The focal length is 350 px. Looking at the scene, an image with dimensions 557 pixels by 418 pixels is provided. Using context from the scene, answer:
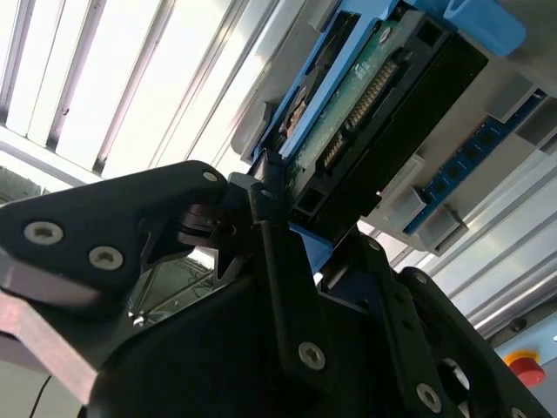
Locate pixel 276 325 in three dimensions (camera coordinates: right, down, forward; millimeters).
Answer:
(0, 23, 68)

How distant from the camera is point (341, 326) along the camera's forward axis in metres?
0.084

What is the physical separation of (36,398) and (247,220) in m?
1.011

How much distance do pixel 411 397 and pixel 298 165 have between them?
8.6 centimetres

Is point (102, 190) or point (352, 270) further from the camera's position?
point (352, 270)

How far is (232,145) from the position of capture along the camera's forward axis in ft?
0.893

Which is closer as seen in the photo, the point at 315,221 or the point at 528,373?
the point at 315,221

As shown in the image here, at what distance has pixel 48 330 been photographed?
60mm

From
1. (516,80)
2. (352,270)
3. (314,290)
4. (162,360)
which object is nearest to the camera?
(162,360)

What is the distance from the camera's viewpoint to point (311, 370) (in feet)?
0.204

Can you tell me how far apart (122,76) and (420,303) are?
251mm

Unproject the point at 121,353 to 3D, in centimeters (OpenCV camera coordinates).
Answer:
(-2.6, 2.4, 5.7)

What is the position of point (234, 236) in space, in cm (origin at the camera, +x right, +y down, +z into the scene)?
(-1.3, 0.9, 10.9)

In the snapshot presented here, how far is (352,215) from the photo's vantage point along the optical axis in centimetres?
11.5

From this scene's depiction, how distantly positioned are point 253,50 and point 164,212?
0.622 ft

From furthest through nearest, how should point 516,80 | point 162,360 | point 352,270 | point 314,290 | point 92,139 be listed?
point 92,139, point 516,80, point 352,270, point 314,290, point 162,360

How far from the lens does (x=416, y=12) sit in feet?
0.311

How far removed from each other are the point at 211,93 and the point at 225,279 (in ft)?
0.636

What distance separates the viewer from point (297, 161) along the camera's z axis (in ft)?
0.446

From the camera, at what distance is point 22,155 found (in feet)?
0.946

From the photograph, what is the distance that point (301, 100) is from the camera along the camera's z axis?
0.177 metres

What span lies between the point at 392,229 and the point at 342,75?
0.206 meters

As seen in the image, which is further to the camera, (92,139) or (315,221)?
(92,139)
